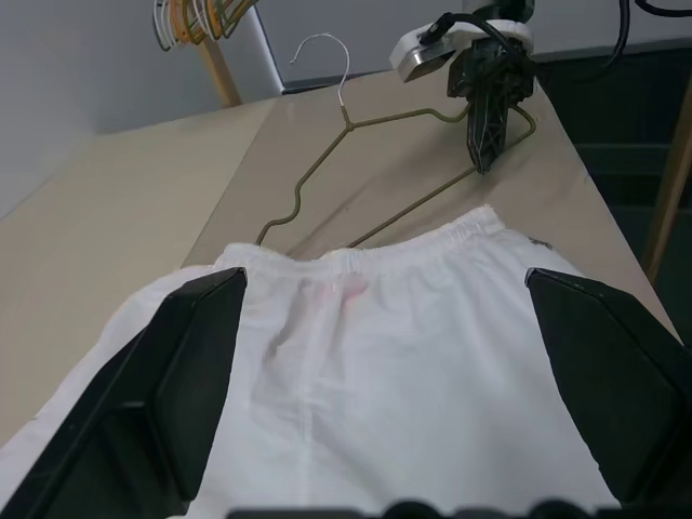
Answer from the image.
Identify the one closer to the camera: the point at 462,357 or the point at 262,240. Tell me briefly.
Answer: Going with the point at 462,357.
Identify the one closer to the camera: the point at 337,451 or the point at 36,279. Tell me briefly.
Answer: Going with the point at 337,451.
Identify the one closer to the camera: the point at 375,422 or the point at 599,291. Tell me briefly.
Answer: Going with the point at 599,291.
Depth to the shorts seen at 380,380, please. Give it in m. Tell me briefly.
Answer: Maybe 0.26 m.
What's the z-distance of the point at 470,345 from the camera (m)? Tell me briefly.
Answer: About 0.26 m.
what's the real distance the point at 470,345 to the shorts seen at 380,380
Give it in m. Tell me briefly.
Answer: Around 0.06 m, point to point.
